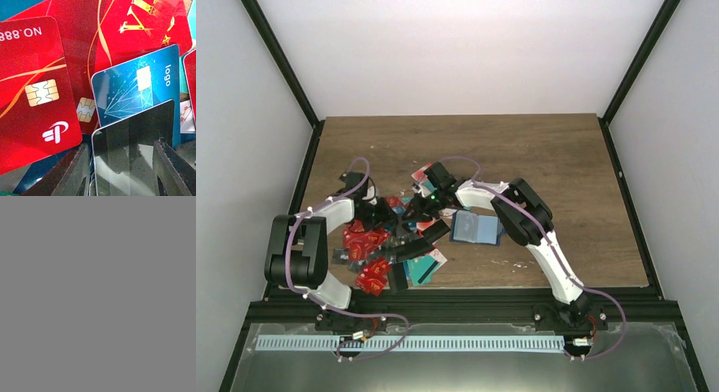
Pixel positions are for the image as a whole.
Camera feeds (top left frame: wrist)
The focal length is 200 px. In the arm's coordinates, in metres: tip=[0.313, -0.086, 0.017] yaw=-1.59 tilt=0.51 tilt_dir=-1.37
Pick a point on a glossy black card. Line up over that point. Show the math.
Glossy black card: pixel (130, 126)
Spot straight below the gripper: (120, 153)
Offset right in the picture ~ 0.007 m
Offset up in the picture ~ 0.012 m
Picture right, in the arm's axes = (cos(yaw), sin(yaw)) = (cos(-1.59), sin(-1.59)) = (-0.019, -1.000)
Picture up, in the arm's axes = (-sin(yaw), cos(yaw)) = (1.000, -0.019)
Move = offset right * picture right + offset up * picture up = 0.007 * (-0.019, -1.000) + 0.012 * (1.000, -0.019) = (0.012, -0.007) m
New position = tip + move = (0.313, -0.086) + (0.012, -0.007) = (0.325, -0.093) m
Length of the move = sqrt(0.012**2 + (-0.007)**2) = 0.014 m
Lined up to begin with (within 0.02 m)? 0.014 < 0.02, so yes
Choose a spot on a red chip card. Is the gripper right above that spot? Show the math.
Red chip card: pixel (12, 106)
Spot straight below the gripper: (120, 153)
Offset right in the picture ~ -0.041 m
Offset up in the picture ~ 0.033 m
Picture right, in the arm's axes = (cos(yaw), sin(yaw)) = (cos(-1.59), sin(-1.59)) = (-0.019, -1.000)
Picture up, in the arm's axes = (-sin(yaw), cos(yaw)) = (1.000, -0.019)
Move = offset right * picture right + offset up * picture up = -0.041 * (-0.019, -1.000) + 0.033 * (1.000, -0.019) = (0.034, 0.040) m
New position = tip + move = (0.313, -0.086) + (0.034, 0.040) = (0.347, -0.046) m
Length of the move = sqrt(0.034**2 + 0.040**2) = 0.052 m
Lined up (within 0.02 m)? 0.052 >= 0.02, so no
